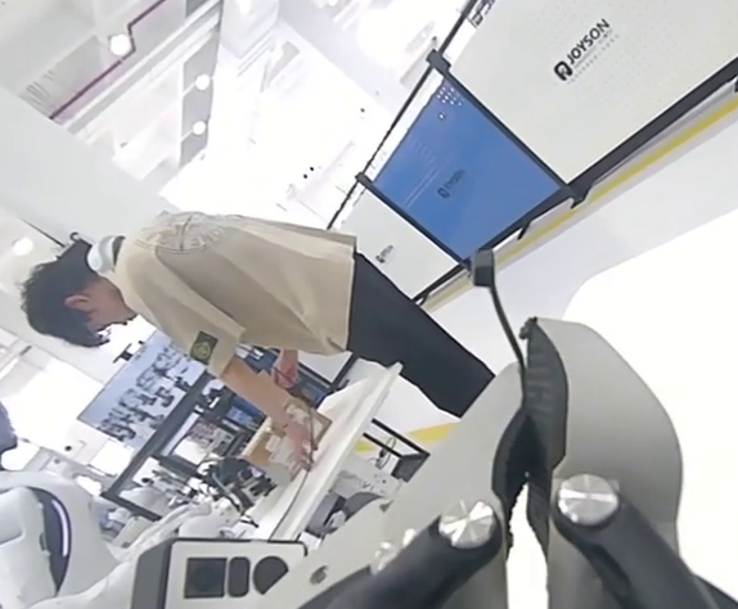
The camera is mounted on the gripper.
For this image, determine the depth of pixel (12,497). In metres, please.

1.53

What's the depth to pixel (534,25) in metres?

2.58

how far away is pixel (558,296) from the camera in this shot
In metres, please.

2.51

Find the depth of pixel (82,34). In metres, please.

5.31

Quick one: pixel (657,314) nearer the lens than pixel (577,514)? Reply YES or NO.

NO

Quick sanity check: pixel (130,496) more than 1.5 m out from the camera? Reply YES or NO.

YES

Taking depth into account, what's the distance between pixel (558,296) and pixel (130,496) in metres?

1.98

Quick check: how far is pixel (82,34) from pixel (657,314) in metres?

5.62

